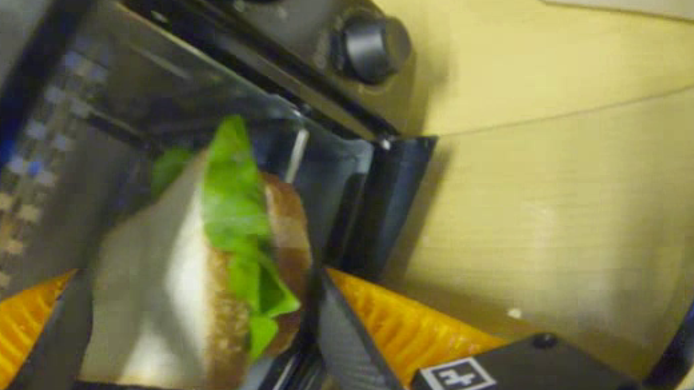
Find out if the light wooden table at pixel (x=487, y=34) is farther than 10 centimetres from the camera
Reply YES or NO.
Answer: YES
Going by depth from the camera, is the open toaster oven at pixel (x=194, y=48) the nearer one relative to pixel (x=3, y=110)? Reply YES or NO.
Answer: NO
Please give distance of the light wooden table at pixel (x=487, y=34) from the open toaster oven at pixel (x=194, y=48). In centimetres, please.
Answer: approx. 18 centimetres
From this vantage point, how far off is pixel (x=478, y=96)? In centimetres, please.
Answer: approx. 23 centimetres
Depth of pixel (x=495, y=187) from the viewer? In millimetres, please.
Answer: approx. 206 millimetres
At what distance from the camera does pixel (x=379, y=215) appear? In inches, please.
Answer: approx. 8 inches
